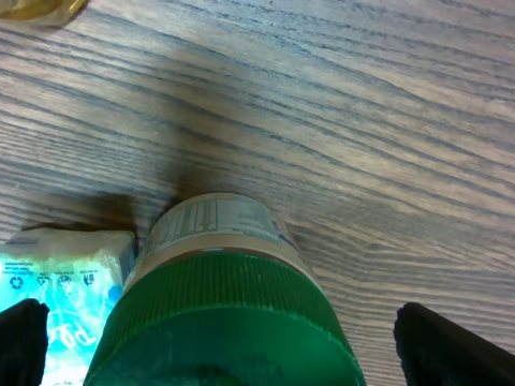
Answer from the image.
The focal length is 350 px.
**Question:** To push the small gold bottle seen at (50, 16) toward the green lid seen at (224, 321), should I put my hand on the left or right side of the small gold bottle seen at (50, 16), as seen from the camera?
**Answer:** left

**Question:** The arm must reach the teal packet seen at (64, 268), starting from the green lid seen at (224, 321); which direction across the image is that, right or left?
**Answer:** left

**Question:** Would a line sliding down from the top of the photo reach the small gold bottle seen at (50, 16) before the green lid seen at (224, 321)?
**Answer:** yes

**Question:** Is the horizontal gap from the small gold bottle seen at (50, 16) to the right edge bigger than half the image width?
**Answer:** yes

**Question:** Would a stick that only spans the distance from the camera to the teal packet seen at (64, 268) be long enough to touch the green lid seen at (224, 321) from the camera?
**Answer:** yes

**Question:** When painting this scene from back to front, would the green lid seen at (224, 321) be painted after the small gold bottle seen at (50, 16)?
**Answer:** yes

